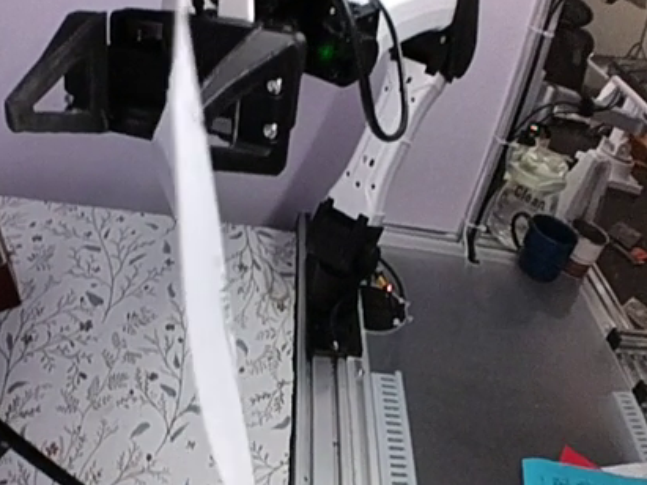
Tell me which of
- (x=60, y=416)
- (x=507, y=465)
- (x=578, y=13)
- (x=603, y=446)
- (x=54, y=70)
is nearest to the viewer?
(x=54, y=70)

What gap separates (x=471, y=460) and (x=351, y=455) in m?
0.140

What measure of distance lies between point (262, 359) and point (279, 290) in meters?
0.133

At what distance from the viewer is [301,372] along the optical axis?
0.615m

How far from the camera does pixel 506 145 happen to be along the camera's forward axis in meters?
0.840

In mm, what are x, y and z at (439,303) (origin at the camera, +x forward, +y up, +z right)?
(771, -87, 171)

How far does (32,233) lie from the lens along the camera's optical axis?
72.3cm

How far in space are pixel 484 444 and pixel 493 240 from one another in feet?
1.474

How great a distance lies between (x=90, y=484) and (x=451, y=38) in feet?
1.927

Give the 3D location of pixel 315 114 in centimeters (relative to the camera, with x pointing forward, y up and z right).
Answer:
(79.6, 19.3, -1.0)

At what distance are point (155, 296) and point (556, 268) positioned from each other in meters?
0.652

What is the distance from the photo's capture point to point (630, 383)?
0.706 metres

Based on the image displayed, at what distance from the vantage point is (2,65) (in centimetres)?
71.0

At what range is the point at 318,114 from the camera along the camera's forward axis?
797mm

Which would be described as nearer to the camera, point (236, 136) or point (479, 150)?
point (236, 136)

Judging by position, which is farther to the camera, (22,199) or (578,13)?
(22,199)

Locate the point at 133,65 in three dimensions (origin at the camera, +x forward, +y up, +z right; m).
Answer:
(0.269, 0.098, -0.101)

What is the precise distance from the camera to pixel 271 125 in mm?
240

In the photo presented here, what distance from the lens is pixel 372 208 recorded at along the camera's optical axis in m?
0.611

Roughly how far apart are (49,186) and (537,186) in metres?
0.837

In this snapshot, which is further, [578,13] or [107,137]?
[107,137]

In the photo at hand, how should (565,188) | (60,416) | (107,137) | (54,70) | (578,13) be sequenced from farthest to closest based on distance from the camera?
(565,188)
(107,137)
(578,13)
(60,416)
(54,70)

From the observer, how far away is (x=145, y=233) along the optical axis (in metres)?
0.779
